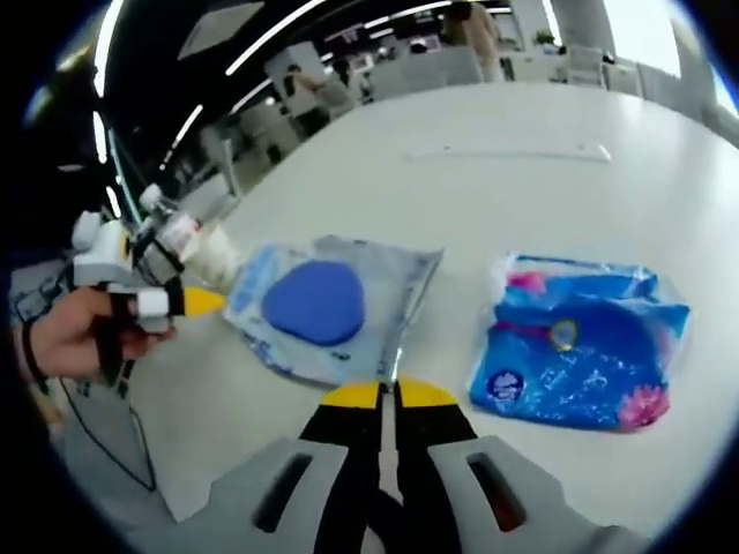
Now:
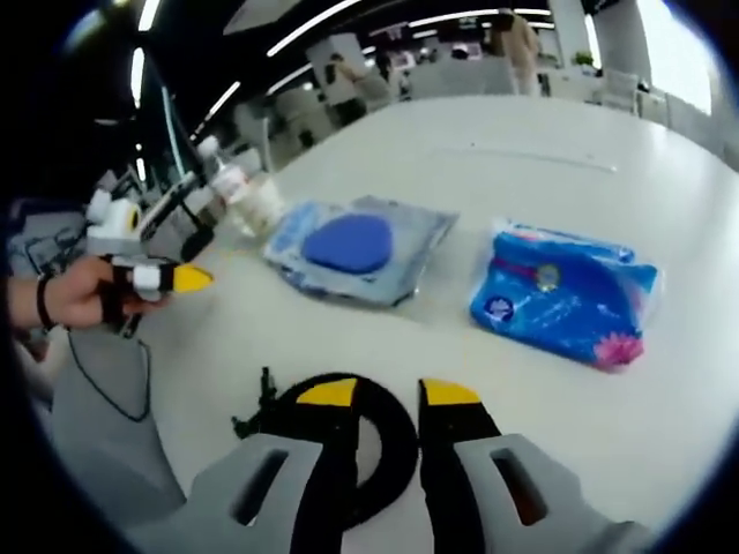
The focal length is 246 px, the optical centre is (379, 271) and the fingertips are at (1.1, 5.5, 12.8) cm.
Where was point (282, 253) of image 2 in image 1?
[241, 314]
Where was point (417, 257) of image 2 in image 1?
[395, 325]
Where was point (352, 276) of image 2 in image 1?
[321, 349]
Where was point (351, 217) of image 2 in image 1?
[314, 264]
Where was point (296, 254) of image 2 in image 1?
[257, 316]
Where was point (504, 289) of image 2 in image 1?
[510, 358]
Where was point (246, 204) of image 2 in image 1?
[198, 259]
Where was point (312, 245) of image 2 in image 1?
[272, 305]
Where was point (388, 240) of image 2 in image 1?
[358, 297]
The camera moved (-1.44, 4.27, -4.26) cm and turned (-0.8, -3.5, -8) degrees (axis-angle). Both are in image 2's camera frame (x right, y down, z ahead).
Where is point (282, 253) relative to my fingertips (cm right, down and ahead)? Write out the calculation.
Match in image 1: (241, 314)
Lens distortion: too large to triangulate
Depth by eye ≈ 26.6 cm
Right of the camera ≈ -11.1 cm
Down from the camera ≈ -2.1 cm
Offset = (right, down, depth) - fingertips = (-11.1, -2.1, 26.6) - (1.1, 5.5, 12.8) = (-12.2, -7.6, 13.8) cm
Would the fingertips close on that exact spot? no
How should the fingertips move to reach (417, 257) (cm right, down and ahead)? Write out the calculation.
Match in image 1: (395, 325)
Lens distortion: small
Corrected for the turn = (395, 325) rotated by (0.8, 3.5, 8) degrees = (403, 324)
Disparity in y = 324 - 257 = 67 px
Pixels from centre = 324 - 271 = 53 px
Depth = (focal length * move down - pixels from centre * move ahead) / disparity = (246 * 4.27 - 53 * (-4.26)) / 67 = (1050.42 - (-225.78)) / 67 = 1276.2 / 67 = 19.0 cm
Right of the camera = (x - centre x) * depth / focal length = (417 - 379) * 19.0 / 246 = 2.9 cm
Down from the camera = (y - centre y) * depth / focal length = (257 - 271) * 19.0 / 246 = -1.1 cm
Offset = (right, down, depth) - fingertips = (2.9, -1.1, 19.0) - (1.1, 5.5, 12.8) = (1.8, -6.6, 6.2) cm
Would the fingertips close on that exact spot? no
